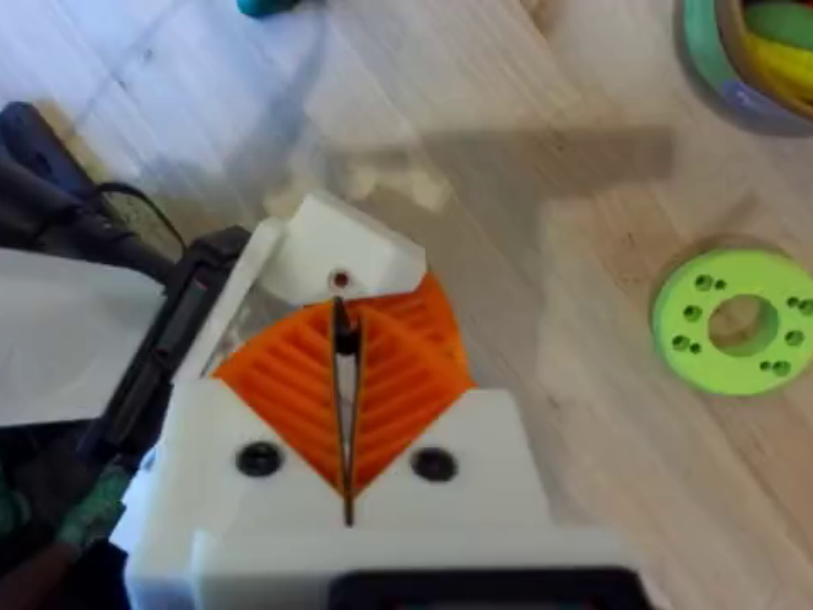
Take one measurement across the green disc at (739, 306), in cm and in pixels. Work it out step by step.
Physical size ≈ 8.7 cm
Endpoints: (739, 249), (739, 393)
Apparent size = 393 − 249 = 144 px
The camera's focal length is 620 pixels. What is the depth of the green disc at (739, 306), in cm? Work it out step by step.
Distance from the camera = focal length × physical size ÷ apparent size = 620 × 8.7 ÷ 144 = 37.5 cm
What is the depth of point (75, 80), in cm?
41.8
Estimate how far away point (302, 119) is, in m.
0.40
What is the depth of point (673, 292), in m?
0.36
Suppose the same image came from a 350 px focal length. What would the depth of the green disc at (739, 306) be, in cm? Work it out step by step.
Distance from the camera = focal length × physical size ÷ apparent size = 350 × 8.7 ÷ 144 = 21.1 cm
